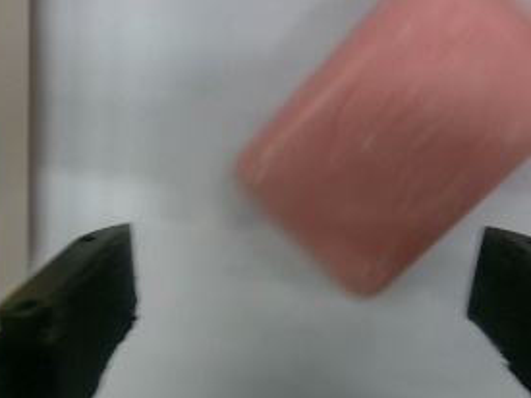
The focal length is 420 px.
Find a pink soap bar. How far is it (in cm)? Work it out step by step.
Position in the image: (416, 143)
Edges: (337, 47), (482, 198)
Apparent size = sqrt((482 - 337)^2 + (198 - 47)^2) = 209 px
Physical size ≈ 5.0 cm
Depth = focal length * physical size / apparent size = 420 * 5.0 / 209 = 10.0 cm
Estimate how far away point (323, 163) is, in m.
0.104
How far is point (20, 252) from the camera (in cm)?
13.1
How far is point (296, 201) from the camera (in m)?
0.107
